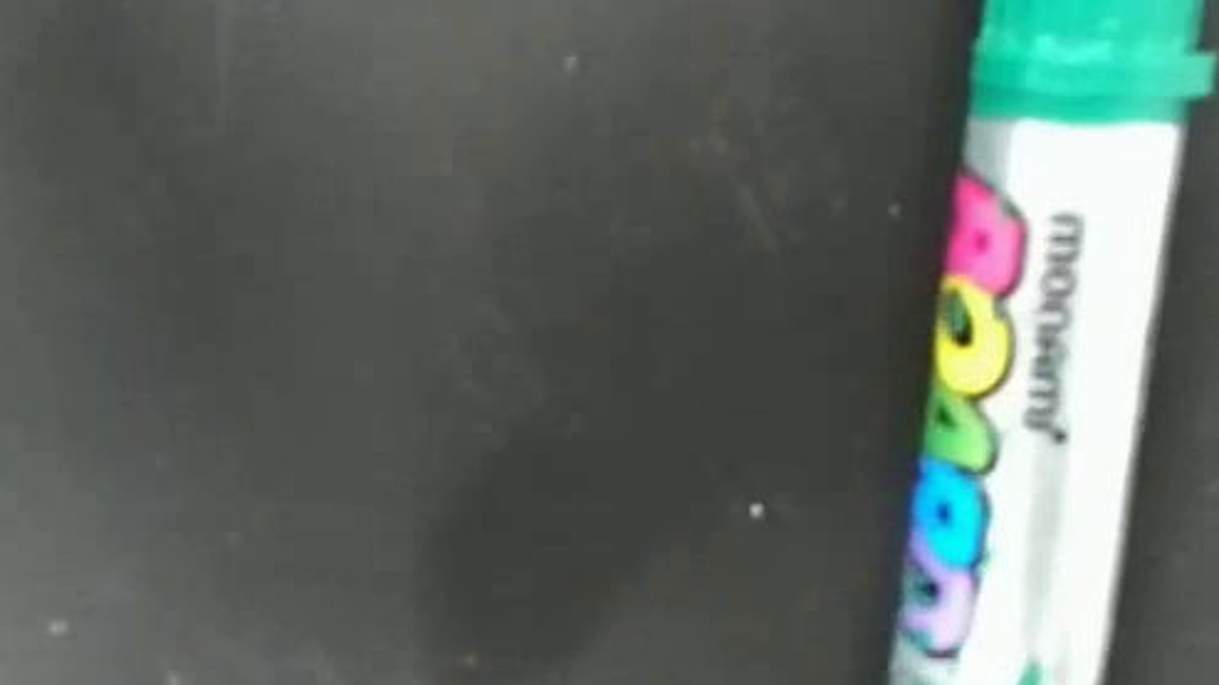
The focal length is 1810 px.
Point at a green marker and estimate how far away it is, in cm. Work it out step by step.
Pixel: (1049, 394)
Edge pixels: (932, 347), (1148, 377)
Apparent size = √((1148 − 932)² + (377 − 347)²) = 218 px
Actual size ≈ 1.8 cm
Distance = focal length × actual size / apparent size = 1810 × 1.8 / 218 = 14.9 cm
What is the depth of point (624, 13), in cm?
15.5
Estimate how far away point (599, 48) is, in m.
0.16
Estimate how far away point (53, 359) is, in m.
0.17
